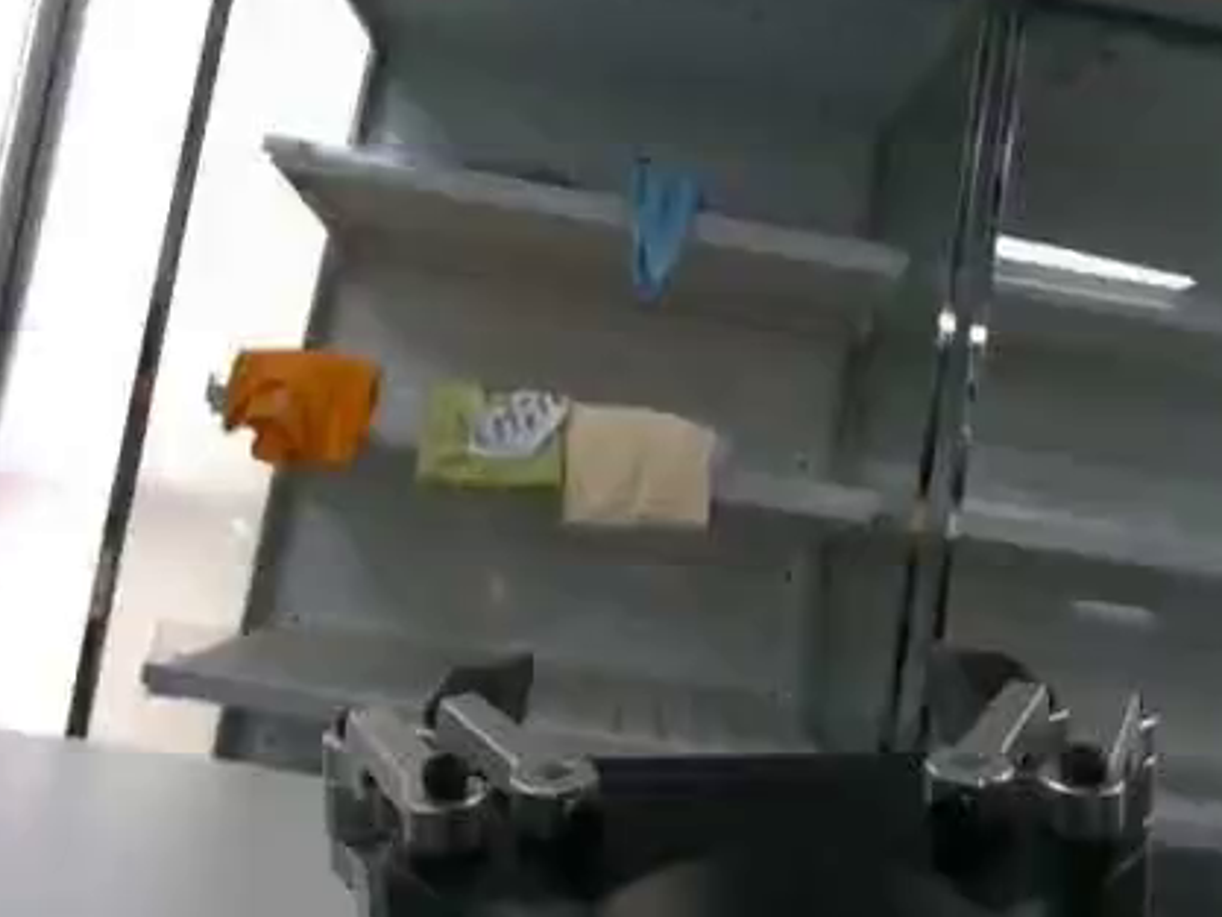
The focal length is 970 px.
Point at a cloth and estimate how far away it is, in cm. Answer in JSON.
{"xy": [643, 452], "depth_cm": 126.3}
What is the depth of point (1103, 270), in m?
1.35
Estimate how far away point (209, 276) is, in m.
1.25
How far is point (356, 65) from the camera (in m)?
1.63
